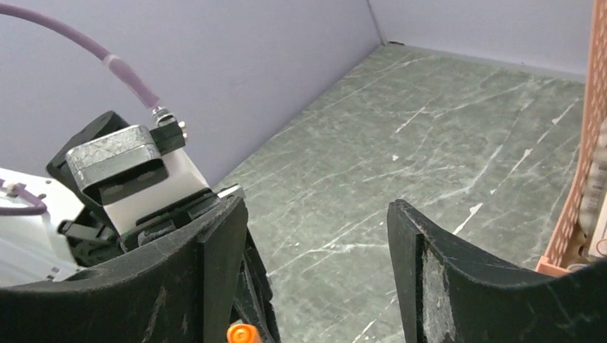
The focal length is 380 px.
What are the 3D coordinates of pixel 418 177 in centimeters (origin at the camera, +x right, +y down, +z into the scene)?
(18.5, 0.9, 59.2)

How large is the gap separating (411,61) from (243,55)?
37.1 centimetres

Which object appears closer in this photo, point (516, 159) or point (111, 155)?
point (111, 155)

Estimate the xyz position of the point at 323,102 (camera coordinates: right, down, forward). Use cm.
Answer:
(4.9, -16.3, 88.4)

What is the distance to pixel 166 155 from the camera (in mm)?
231

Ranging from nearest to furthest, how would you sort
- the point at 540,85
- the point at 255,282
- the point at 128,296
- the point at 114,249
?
the point at 128,296 < the point at 255,282 < the point at 114,249 < the point at 540,85

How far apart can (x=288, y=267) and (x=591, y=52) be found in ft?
1.563

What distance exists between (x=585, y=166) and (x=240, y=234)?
1.348 feet

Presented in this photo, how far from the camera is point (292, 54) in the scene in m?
0.855

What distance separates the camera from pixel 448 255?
82 millimetres

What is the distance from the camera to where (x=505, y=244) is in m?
0.451

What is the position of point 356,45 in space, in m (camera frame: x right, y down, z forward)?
(0.135, -0.318, 0.931)

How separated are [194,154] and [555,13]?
2.359 feet

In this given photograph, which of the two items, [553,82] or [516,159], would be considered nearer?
[516,159]

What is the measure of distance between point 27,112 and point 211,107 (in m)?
0.310

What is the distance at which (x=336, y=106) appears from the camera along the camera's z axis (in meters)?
0.847

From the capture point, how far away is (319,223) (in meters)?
0.628

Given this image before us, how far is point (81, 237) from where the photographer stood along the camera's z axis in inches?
13.11

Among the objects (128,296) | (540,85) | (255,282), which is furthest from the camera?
(540,85)

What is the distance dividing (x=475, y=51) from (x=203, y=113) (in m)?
0.579

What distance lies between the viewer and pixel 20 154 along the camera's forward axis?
0.678 metres

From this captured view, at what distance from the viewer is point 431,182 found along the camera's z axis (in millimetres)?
572

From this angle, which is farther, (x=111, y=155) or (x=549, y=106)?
(x=549, y=106)
